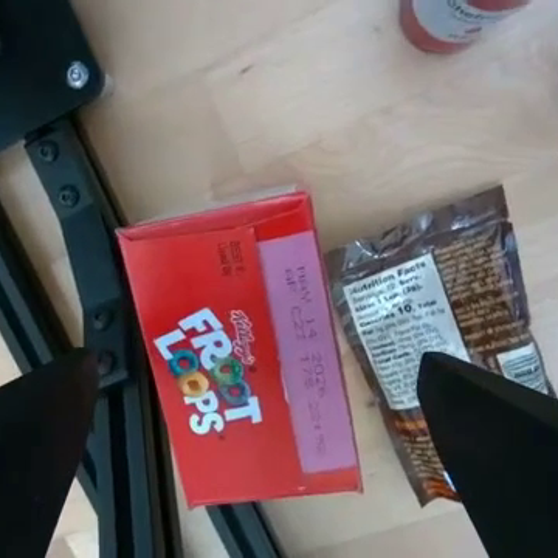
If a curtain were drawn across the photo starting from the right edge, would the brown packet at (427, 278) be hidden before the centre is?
yes
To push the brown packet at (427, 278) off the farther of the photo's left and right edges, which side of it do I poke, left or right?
right
